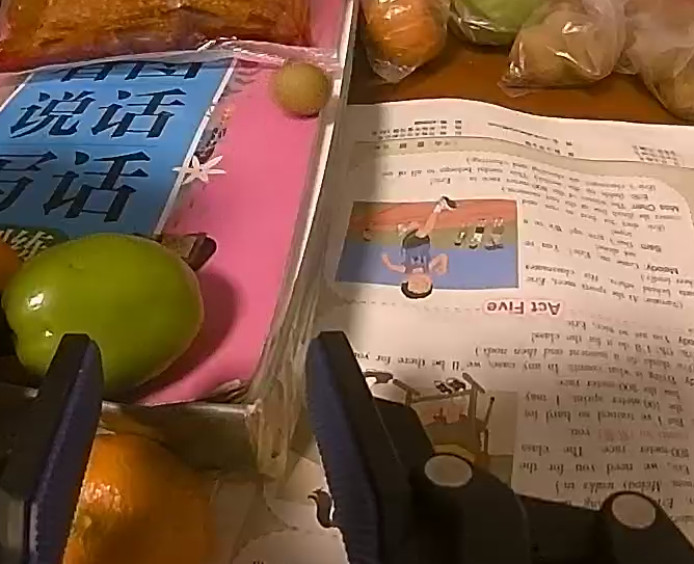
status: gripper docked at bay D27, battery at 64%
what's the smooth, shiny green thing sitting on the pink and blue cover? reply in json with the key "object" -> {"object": "green fruit"}
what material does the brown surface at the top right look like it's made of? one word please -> wood
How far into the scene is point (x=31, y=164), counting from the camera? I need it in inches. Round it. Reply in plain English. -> The depth of point (x=31, y=164) is 10 in.
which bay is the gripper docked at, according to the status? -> bay D27
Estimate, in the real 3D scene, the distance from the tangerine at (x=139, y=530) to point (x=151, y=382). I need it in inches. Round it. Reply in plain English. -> The vector from the tangerine at (x=139, y=530) to point (x=151, y=382) has a length of 2 in.
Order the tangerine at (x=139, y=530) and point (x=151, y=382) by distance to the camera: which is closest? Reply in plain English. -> Between the tangerine at (x=139, y=530) and point (x=151, y=382), the one that comes first in depth is the tangerine at (x=139, y=530).
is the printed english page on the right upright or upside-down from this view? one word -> upside-down
